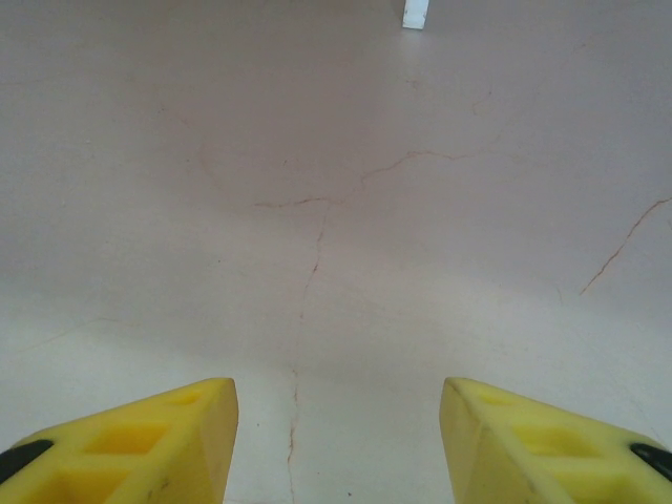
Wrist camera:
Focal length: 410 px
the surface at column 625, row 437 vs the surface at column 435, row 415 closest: The surface at column 625, row 437
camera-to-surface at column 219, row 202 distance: 0.206 m
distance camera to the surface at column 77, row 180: 0.212 m
